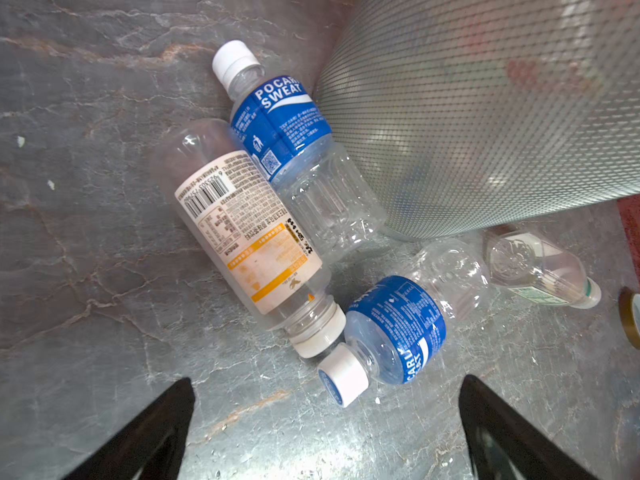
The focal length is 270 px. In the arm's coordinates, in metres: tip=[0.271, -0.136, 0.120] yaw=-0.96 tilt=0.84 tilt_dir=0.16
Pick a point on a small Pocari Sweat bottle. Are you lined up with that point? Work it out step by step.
Small Pocari Sweat bottle: at (282, 129)
Where the gripper would land if it went straight down: (255, 356)
Offset right in the picture: about -0.003 m
Offset up in the picture: about 0.134 m
Picture right, in the arm's axes = (cos(yaw), sin(yaw)) = (cos(-0.96), sin(-0.96)) = (0.574, -0.819)
Picture up, in the arm's axes = (-sin(yaw), cos(yaw)) = (0.819, 0.574)
Move = offset right * picture right + offset up * picture up = -0.003 * (0.574, -0.819) + 0.134 * (0.819, 0.574) = (0.108, 0.079) m
Goal = tip + move = (0.271, -0.136) + (0.108, 0.079) = (0.379, -0.057) m
Distance to move = sqrt(0.108^2 + 0.079^2) = 0.134 m
Lined up (within 0.02 m)? 0.134 >= 0.02, so no
